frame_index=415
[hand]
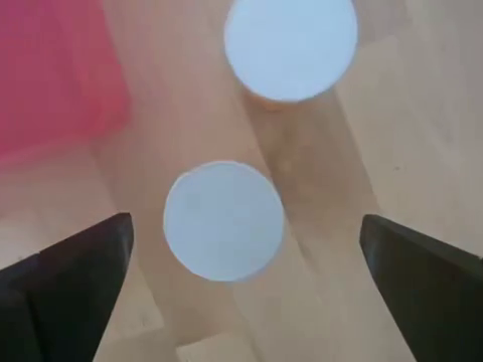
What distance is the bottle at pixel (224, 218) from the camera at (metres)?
0.120 m
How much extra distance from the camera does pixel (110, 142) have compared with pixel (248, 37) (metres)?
0.075 m
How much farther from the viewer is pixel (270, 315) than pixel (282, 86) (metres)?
0.078 m
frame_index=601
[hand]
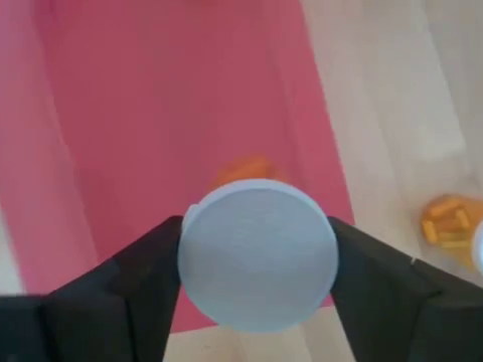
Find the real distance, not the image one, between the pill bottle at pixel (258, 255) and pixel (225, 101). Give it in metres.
0.158 m
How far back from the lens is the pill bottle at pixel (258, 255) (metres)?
0.091 m
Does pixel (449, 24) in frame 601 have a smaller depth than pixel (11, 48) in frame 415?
no
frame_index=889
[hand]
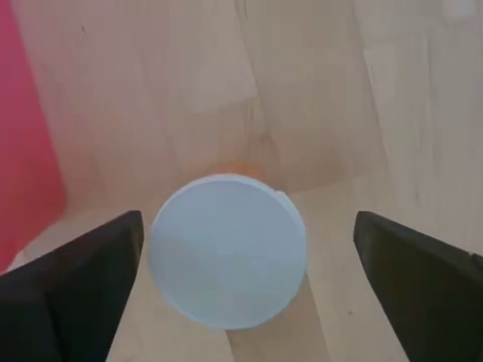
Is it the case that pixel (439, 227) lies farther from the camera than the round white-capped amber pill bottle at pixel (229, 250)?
yes
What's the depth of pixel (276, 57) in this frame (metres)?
0.145 m
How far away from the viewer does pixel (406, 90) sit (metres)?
0.146 m
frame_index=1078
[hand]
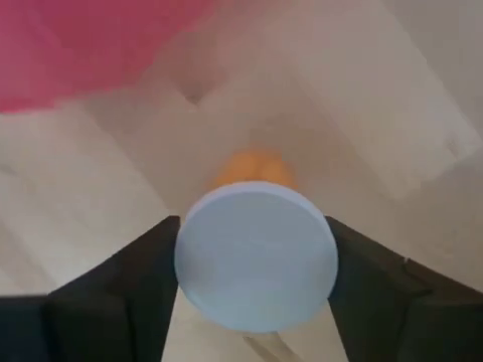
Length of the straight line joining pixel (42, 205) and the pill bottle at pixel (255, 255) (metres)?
0.160 m
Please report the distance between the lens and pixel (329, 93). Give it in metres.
0.157 m
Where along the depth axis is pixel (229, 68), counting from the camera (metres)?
0.159 m
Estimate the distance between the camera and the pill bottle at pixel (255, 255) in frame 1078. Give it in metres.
0.089 m
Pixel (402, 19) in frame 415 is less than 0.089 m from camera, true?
no
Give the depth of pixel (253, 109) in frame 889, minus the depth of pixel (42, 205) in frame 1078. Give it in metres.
-0.039 m
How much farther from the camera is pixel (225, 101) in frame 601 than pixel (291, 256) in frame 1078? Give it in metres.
0.140 m
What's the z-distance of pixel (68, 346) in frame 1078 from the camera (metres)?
0.036 m
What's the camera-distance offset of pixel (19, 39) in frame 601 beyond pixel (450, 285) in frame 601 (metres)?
0.168 m
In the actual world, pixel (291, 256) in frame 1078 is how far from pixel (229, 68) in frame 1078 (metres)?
0.104 m
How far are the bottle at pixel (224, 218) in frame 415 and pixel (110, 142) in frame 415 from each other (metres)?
0.106 m
